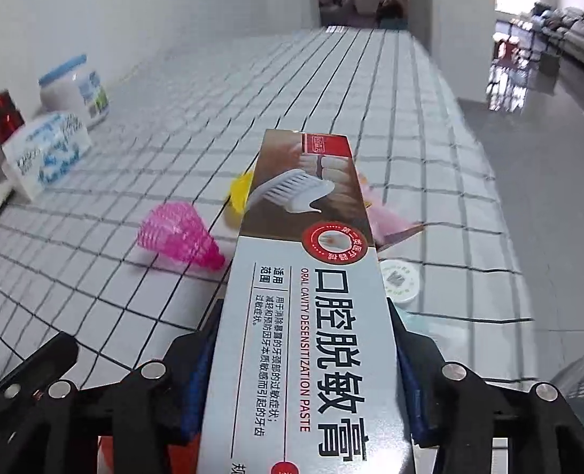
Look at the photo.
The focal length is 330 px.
the spot at pixel 92,30 camera depth:
652 millimetres
depth at the toothpaste box at 301,328:
92 millimetres
